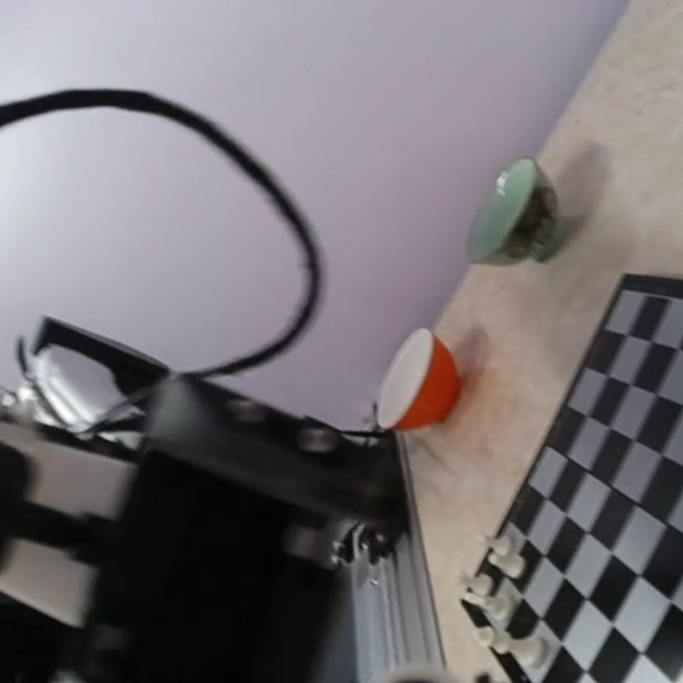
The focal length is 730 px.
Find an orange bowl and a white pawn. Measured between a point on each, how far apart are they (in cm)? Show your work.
Orange bowl: at (434, 394), depth ≈ 74.1 cm
White pawn: at (511, 565), depth ≈ 49.0 cm
Difference across the image ≈ 11.0 cm
Depth difference = 74.1 - 49.0 = 25.1 cm
Distance = √(difference across the image² + depth difference²) = √(11.0² + 25.1²) = 27.4 cm
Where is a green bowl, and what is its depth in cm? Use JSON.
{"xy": [517, 226], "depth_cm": 67.0}
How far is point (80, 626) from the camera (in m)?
0.178
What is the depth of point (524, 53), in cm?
86.3
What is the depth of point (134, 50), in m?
0.807
